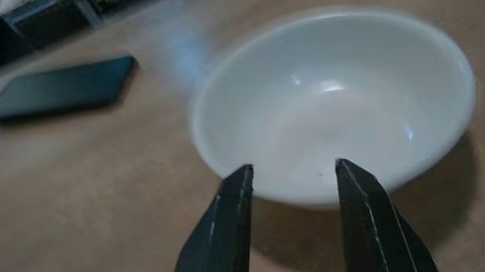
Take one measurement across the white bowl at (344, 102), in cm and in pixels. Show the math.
Real size ≈ 15.3 cm
Endpoints: (193, 139), (472, 72)
Apparent size = √((472 − 193)² + (139 − 72)²) = 287 px
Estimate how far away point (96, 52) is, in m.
0.415
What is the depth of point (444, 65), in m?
0.201
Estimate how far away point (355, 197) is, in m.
0.088
